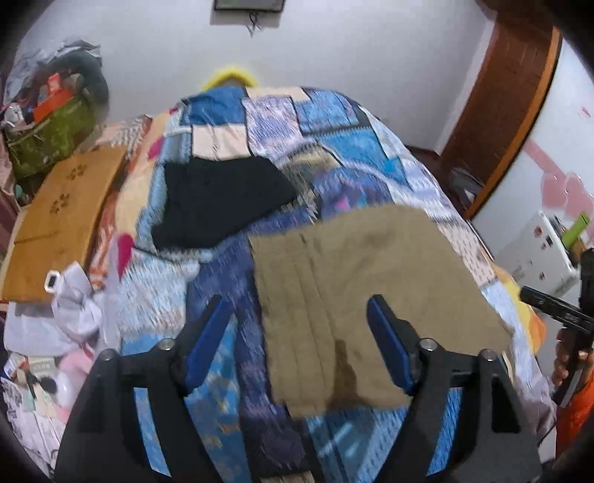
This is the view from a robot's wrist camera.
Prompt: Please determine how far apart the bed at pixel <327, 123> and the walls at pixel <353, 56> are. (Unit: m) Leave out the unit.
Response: 1.10

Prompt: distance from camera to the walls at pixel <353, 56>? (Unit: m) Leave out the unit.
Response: 1.19

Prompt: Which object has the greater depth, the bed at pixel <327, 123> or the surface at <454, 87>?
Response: surface at <454, 87>

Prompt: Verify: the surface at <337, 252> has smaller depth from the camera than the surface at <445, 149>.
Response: yes

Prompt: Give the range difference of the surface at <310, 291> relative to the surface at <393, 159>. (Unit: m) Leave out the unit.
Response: -0.40

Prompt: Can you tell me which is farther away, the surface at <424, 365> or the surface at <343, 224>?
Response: surface at <343, 224>

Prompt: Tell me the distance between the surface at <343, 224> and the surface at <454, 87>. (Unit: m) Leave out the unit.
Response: 2.43

